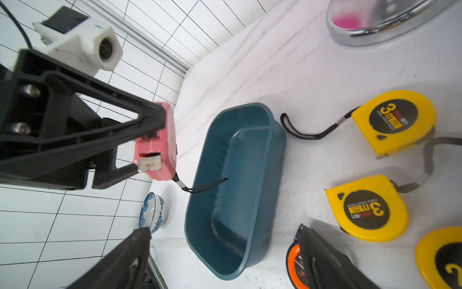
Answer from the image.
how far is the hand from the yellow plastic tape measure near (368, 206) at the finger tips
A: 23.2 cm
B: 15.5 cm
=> B: 15.5 cm
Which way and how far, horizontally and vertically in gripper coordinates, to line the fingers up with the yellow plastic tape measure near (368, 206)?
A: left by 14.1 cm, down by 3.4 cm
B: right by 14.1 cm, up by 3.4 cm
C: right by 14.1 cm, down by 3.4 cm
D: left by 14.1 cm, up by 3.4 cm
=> C: right by 14.1 cm, down by 3.4 cm
